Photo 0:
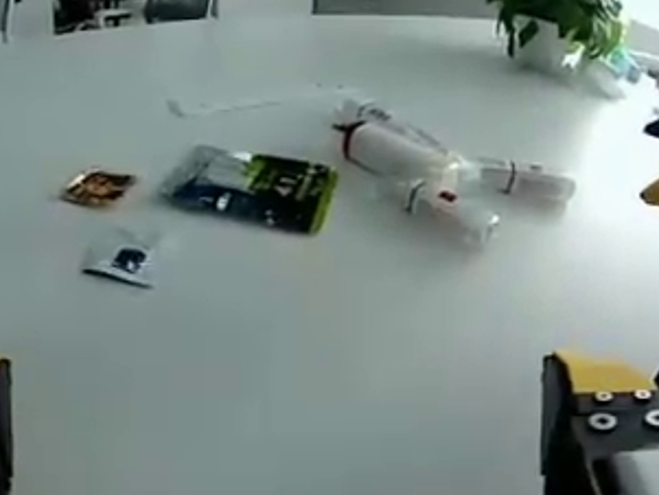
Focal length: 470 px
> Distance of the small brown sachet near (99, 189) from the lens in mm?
about 406mm
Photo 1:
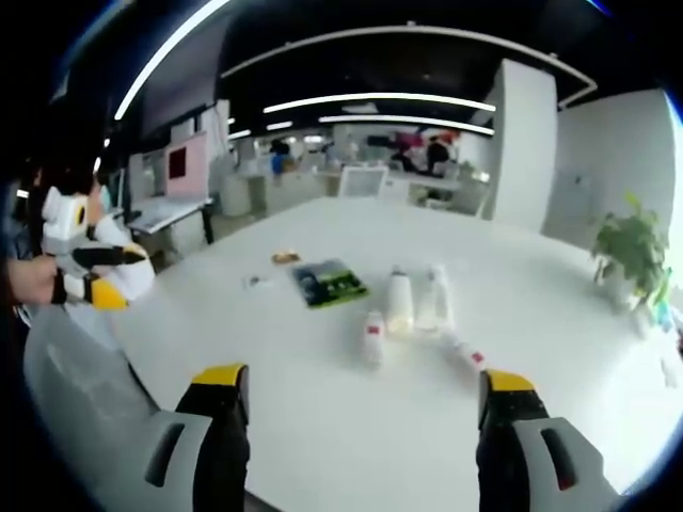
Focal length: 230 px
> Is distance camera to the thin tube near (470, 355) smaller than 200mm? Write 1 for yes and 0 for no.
0
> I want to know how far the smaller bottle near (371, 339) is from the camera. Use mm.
about 282mm
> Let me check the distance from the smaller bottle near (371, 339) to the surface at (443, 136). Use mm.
about 5005mm
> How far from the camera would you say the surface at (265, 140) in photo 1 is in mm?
about 4413mm
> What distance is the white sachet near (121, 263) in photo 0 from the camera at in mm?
about 334mm
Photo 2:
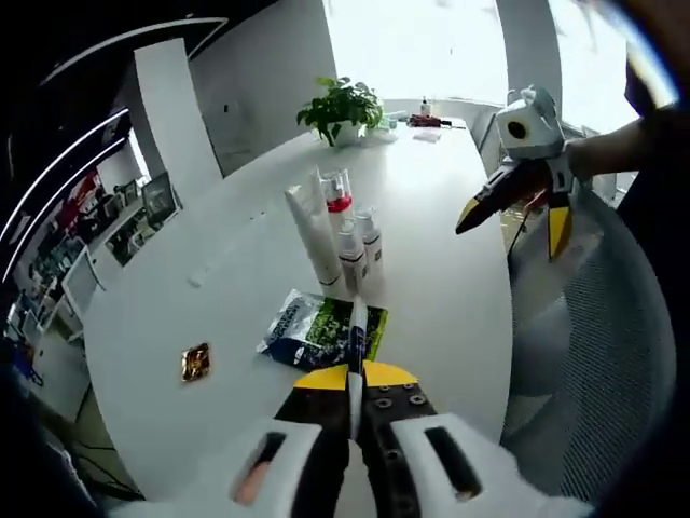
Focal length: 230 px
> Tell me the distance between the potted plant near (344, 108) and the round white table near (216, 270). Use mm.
about 817mm
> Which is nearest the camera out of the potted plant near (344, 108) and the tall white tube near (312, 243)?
the tall white tube
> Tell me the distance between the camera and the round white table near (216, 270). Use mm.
about 444mm
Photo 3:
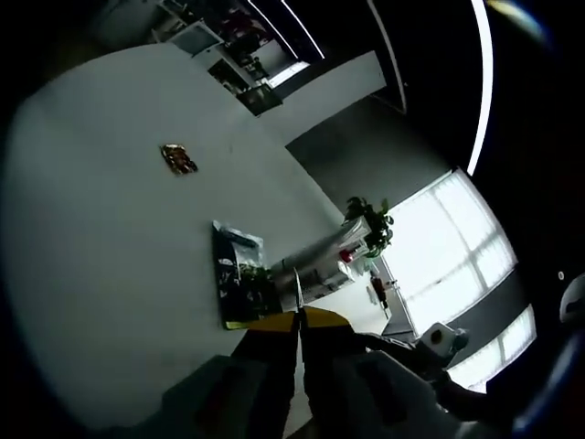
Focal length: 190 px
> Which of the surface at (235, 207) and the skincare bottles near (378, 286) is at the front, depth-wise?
the surface at (235, 207)
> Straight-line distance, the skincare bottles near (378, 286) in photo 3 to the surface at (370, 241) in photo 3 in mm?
about 581mm
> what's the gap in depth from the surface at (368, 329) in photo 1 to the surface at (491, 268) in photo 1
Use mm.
about 228mm
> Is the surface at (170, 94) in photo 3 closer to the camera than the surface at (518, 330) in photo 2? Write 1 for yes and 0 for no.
0
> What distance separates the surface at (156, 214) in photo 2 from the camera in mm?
about 1498mm
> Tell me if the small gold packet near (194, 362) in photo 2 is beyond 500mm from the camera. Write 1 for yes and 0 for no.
0
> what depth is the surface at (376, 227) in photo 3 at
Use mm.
about 1042mm
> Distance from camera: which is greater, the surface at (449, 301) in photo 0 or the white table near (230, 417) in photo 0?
the surface at (449, 301) in photo 0
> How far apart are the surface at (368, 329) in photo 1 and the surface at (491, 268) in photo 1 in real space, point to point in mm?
about 421mm
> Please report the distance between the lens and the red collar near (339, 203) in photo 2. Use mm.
about 292mm
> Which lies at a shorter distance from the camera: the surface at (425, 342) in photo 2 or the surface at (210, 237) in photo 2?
the surface at (425, 342) in photo 2
